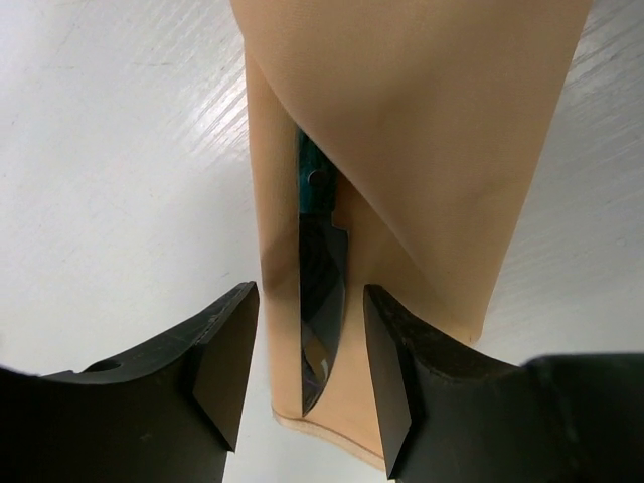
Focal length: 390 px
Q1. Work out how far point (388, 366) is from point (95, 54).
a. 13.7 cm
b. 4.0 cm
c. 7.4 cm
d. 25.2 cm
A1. a. 13.7 cm

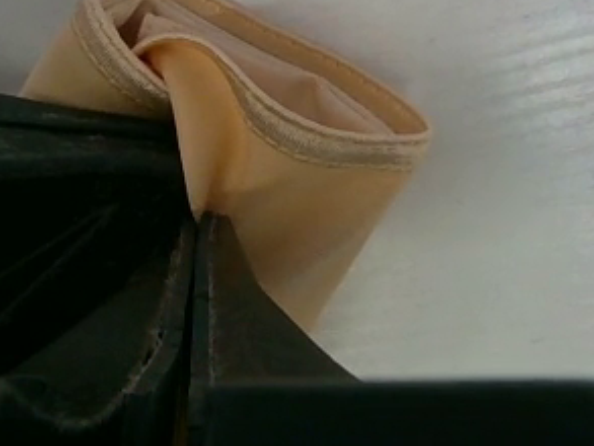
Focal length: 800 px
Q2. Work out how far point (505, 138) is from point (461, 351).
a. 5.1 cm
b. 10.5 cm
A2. a. 5.1 cm

